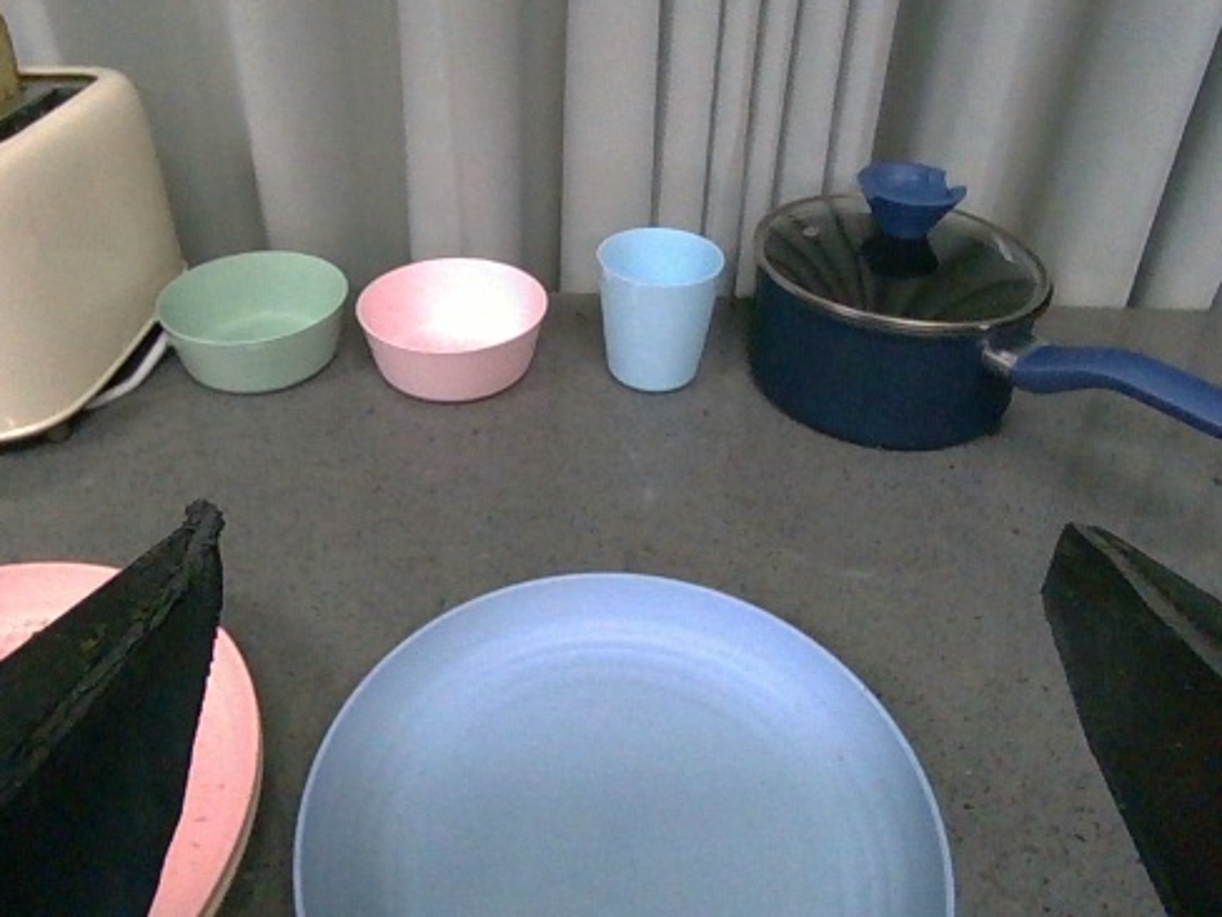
Operator: Keeping the long handle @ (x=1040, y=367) where it is, which way must the green bowl @ (x=251, y=321) be moved to reach it, right or left?
Options: right | left
Robot: right
Operator: Can you tell me if the green bowl @ (x=251, y=321) is narrow enough for a gripper that opens to 5 centimetres?
Options: No | Yes
Robot: No
